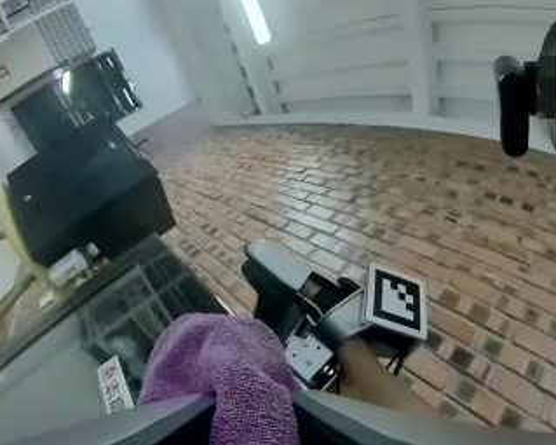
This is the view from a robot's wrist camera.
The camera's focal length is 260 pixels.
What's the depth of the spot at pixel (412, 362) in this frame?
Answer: It's 0.48 m away.
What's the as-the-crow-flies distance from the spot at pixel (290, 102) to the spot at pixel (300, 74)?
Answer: 0.36 m or so.
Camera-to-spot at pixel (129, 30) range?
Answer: Its depth is about 2.79 m.
